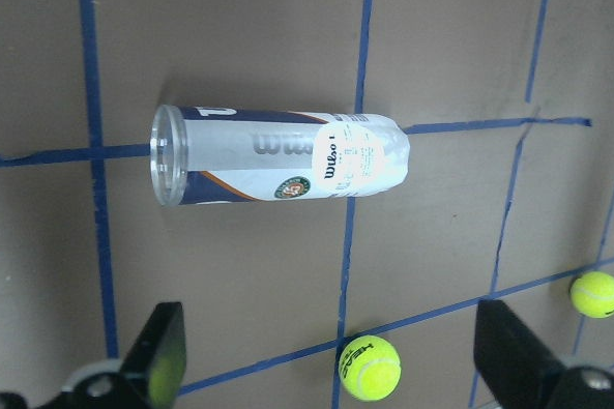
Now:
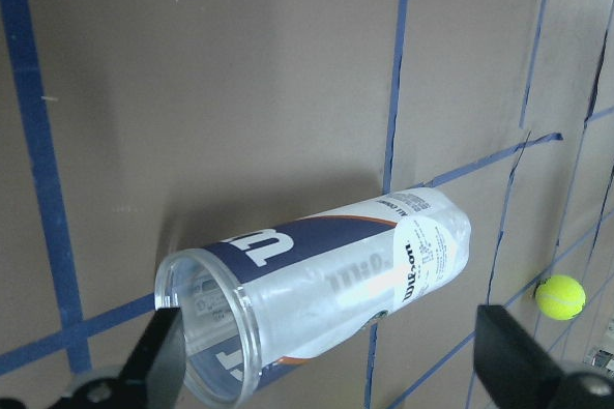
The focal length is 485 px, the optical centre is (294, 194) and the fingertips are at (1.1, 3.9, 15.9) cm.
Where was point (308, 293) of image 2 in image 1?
[231, 138]
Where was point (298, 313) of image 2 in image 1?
[220, 147]
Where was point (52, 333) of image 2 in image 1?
[83, 148]
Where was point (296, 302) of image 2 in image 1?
[220, 140]
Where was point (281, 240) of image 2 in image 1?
[227, 110]
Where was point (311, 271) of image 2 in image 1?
[238, 128]
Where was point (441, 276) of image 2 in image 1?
[367, 174]
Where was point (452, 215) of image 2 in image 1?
[391, 132]
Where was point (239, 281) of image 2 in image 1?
[183, 117]
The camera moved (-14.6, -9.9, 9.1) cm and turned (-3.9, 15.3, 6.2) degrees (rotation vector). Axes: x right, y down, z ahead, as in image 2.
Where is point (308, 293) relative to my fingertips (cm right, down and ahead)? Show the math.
Match in image 1: (231, 138)
Lens distortion: small
Corrected for the turn = (231, 138) rotated by (3.9, -15.3, -6.2) degrees = (82, 114)
Parallax in x = 82 - 308 = -226 px
Pixels from centre = 82 - 294 = -212 px
Depth = (focal length · move right - pixels from centre · move ahead) / parallax = (485 · (-14.6) - (-212) · 9.1) / (-226) = (-7081 - (-1929.2)) / (-226) = -5151.8 / (-226) = 22.8 cm
Right of the camera = (x - centre x) · depth / focal length = (308 - 294) · 22.8 / 485 = 0.7 cm
Down from the camera = (y - centre y) · depth / focal length = (293 - 194) · 22.8 / 485 = 4.7 cm
From the fingertips = (right, down, depth) - fingertips = (0.7, 4.7, 22.8) - (1.1, 3.9, 15.9) = (-0.4, 0.8, 6.9) cm
Would closing now pinch that exact spot? no
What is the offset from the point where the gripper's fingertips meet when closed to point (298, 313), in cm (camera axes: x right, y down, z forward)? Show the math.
Match in image 1: (220, 147)
Lens distortion: small
Corrected for the turn = (220, 147) rotated by (3.9, -15.3, -6.2) degrees = (70, 124)
Parallax in x = 70 - 298 = -228 px
Pixels from centre = 70 - 294 = -224 px
Depth = (focal length · move right - pixels from centre · move ahead) / parallax = (485 · (-14.6) - (-224) · 9.1) / (-228) = (-7081 - (-2038.4)) / (-228) = -5042.6 / (-228) = 22.1 cm
Right of the camera = (x - centre x) · depth / focal length = (298 - 294) · 22.1 / 485 = 0.2 cm
Down from the camera = (y - centre y) · depth / focal length = (313 - 194) · 22.1 / 485 = 5.4 cm
From the fingertips = (right, down, depth) - fingertips = (0.2, 5.4, 22.1) - (1.1, 3.9, 15.9) = (-0.9, 1.5, 6.2) cm
Would closing now pinch that exact spot? no
